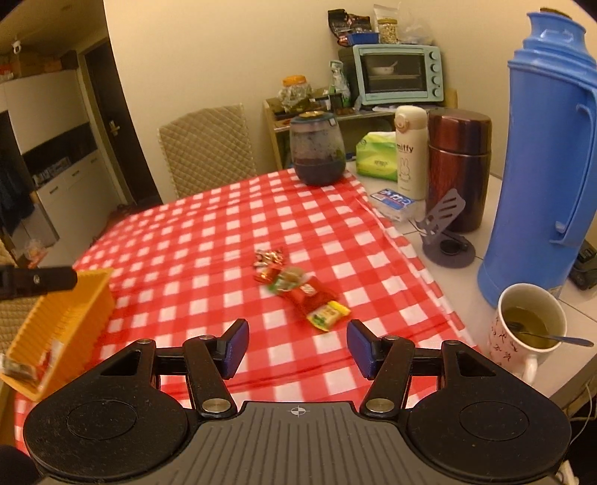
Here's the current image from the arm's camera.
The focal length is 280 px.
For the dark jar near 317,149, the width is 4.8 in.
Measured in 3D, the distance from the white Miffy bottle near 410,149 to the dark red flask near 457,164 is 4.8 in.
